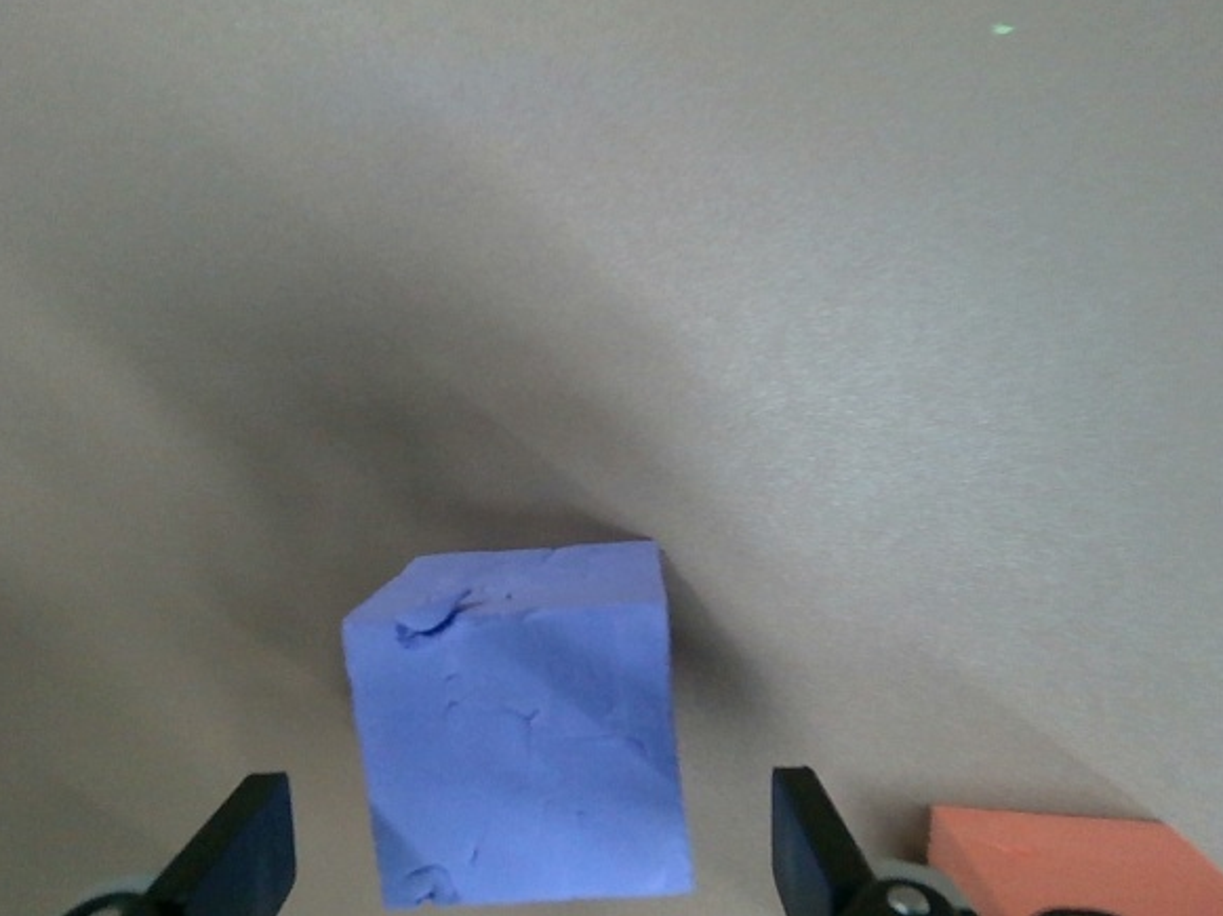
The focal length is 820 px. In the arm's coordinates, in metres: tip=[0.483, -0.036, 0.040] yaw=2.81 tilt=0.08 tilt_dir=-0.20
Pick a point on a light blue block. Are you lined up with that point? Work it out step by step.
Light blue block: at (510, 670)
Spot straight below the gripper: (534, 779)
Error right in the image ≈ -0.002 m
Error up in the image ≈ 0.027 m
Image right, in the arm's axes = (cos(yaw), sin(yaw)) = (cos(2.81), sin(2.81)) = (-0.946, 0.326)
Image up, in the arm's axes = (-sin(yaw), cos(yaw)) = (-0.326, -0.946)
Move = error right * image right + error up * image up = -0.002 * (-0.946, 0.326) + 0.027 * (-0.326, -0.946) = (-0.007, -0.026) m
New position = tip + move = (0.483, -0.036) + (-0.007, -0.026) = (0.476, -0.062) m
Length of the move = sqrt((-0.007)^2 + (-0.026)^2) = 0.027 m
Lined up (within 0.02 m)? 0.027 >= 0.02, so no
